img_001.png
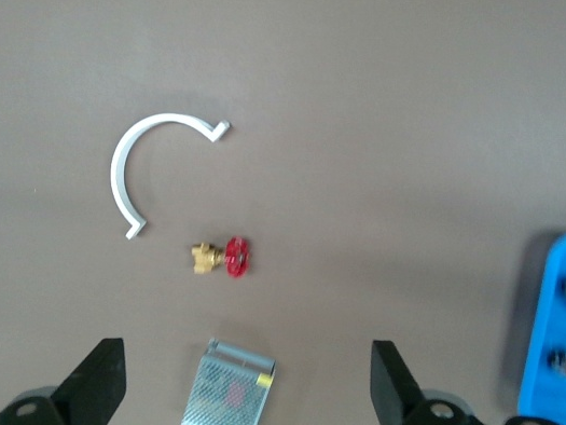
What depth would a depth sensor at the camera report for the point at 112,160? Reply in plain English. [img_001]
Estimated at 55.8 cm.
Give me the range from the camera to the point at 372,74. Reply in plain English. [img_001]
Somewhere near 51.7 cm.
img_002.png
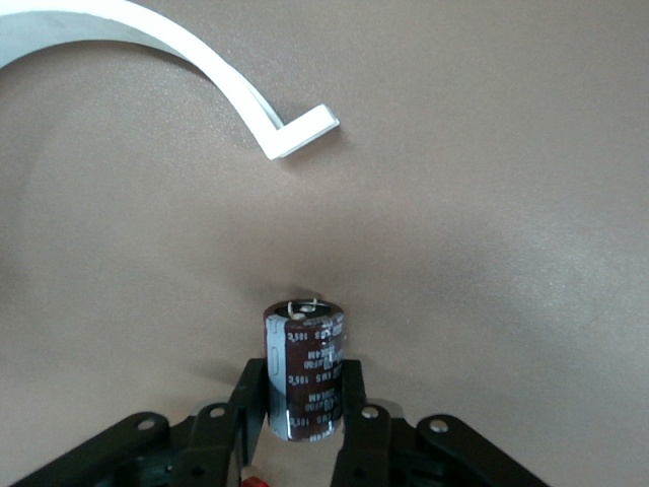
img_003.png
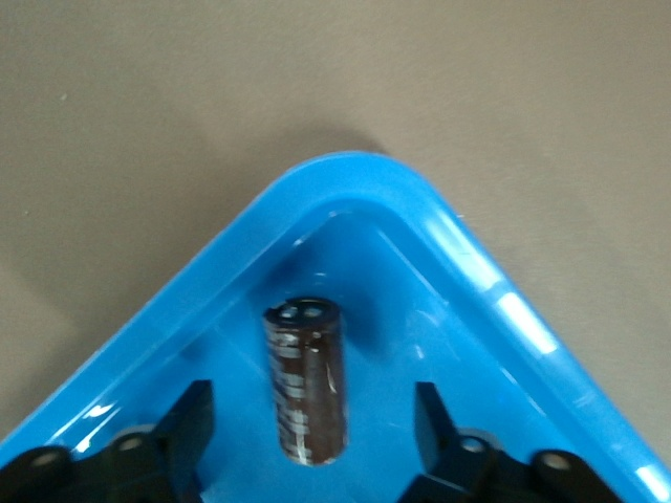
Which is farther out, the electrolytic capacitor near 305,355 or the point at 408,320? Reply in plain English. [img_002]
The point at 408,320, I'd say.
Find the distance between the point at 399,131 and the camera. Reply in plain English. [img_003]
Its depth is about 15.3 cm.
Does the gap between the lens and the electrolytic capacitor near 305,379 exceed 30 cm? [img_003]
Nope.
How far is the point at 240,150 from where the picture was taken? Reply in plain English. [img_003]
About 15.6 cm.
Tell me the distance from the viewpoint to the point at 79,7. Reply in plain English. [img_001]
Roughly 52.7 cm.
